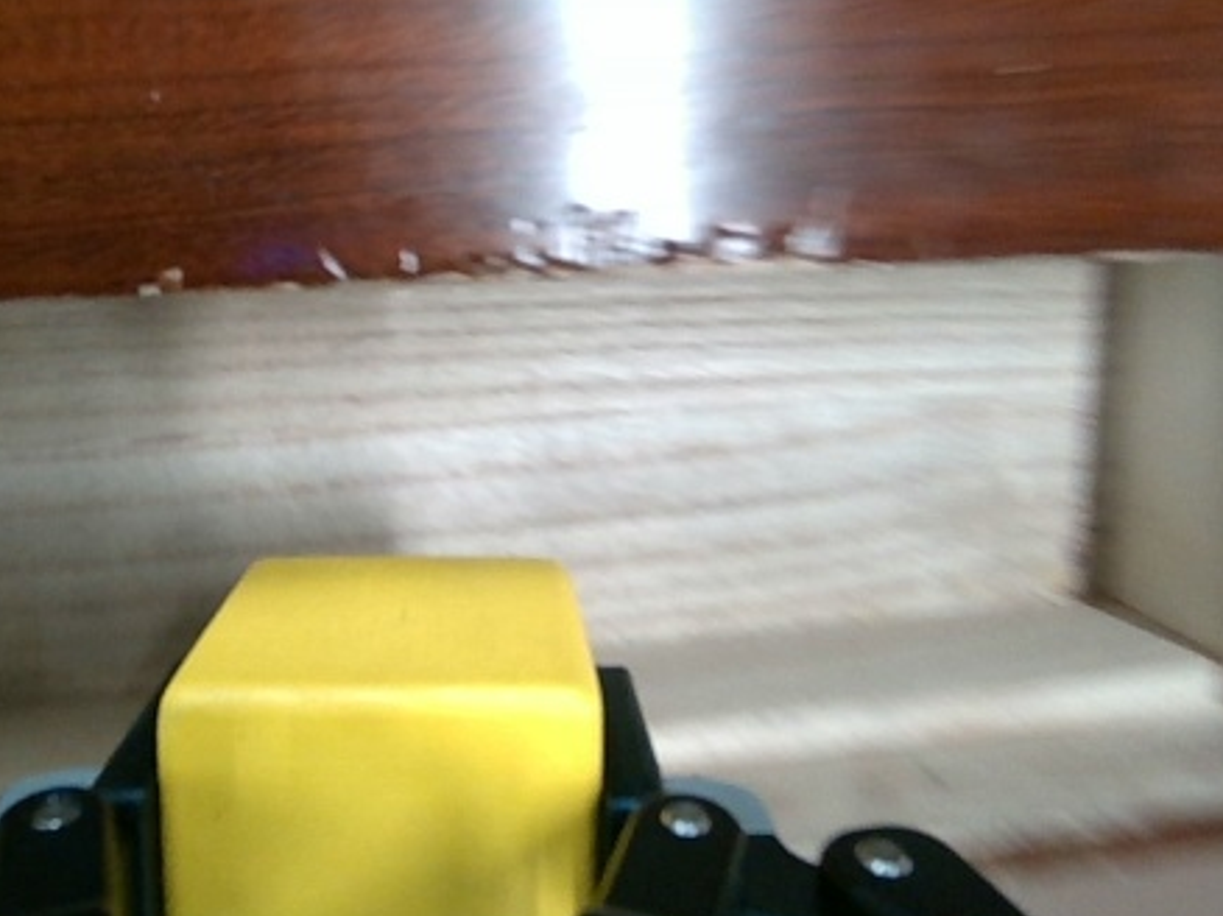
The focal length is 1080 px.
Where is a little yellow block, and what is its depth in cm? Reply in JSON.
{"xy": [381, 724], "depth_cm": 12.5}
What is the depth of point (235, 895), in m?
0.126
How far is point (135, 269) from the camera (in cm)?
14.0
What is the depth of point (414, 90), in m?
0.143
